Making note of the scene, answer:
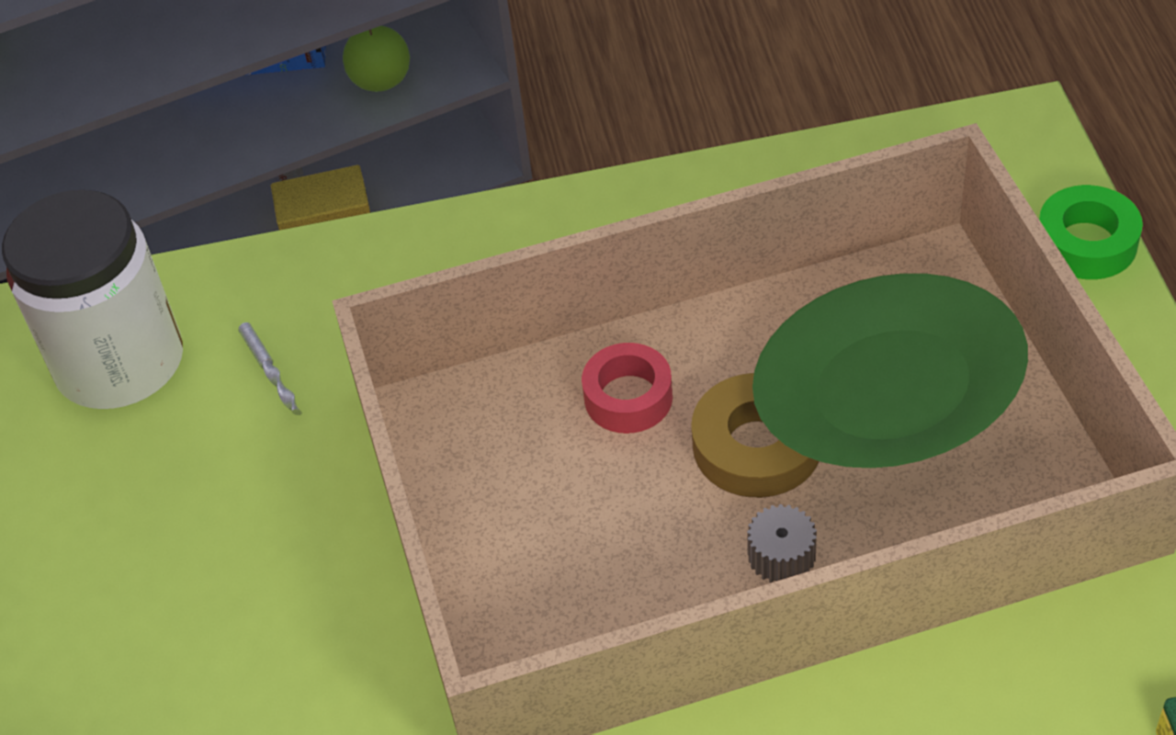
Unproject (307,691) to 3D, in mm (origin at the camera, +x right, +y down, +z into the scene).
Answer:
(-144, 166, 969)

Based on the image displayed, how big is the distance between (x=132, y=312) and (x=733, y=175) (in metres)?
0.38

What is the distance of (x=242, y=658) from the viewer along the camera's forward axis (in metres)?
0.98

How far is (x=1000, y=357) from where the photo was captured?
1.00 metres

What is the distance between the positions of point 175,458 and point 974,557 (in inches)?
17.67

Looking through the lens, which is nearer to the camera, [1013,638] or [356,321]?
[1013,638]

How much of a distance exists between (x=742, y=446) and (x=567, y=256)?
145mm

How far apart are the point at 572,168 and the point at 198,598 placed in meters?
1.28

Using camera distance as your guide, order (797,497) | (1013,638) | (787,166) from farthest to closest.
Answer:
(787,166) → (797,497) → (1013,638)

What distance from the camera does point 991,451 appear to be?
102.7 cm

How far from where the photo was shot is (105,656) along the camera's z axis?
0.99 m

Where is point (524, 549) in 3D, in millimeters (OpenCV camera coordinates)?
(-34, 97, 1010)

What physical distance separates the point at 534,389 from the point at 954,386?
0.776 ft

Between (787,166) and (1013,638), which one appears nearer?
(1013,638)

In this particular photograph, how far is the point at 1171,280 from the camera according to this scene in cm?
204.8

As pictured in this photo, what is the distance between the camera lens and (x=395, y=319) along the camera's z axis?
1.05 metres

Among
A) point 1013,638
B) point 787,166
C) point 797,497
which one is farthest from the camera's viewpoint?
point 787,166

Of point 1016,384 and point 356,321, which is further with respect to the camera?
point 356,321

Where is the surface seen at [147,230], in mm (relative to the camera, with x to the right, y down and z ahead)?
(-512, -160, 2202)

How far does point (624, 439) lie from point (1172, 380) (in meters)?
0.31

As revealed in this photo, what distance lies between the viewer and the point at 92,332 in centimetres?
103.9

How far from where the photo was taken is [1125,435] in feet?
3.22

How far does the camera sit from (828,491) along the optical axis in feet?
3.34
